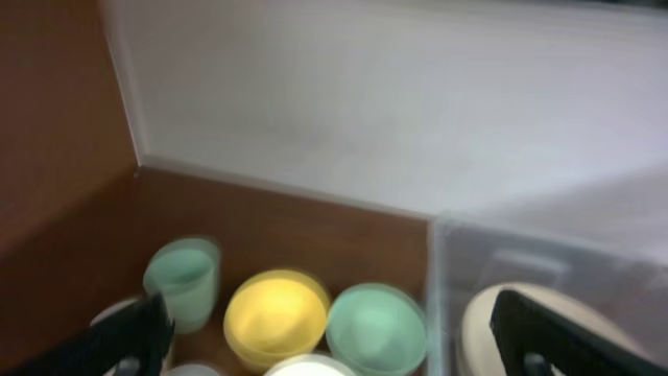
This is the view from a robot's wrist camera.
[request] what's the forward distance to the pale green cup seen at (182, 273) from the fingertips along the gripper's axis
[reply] 26.9 centimetres.
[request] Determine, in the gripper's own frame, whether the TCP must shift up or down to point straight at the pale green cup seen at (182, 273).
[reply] Down.
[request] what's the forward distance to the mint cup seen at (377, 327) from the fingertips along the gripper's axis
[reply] 25.4 centimetres.
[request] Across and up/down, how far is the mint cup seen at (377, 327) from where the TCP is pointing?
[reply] Right: 5.6 centimetres and down: 29.3 centimetres.
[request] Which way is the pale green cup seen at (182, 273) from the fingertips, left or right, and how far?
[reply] Left: 19.6 centimetres.
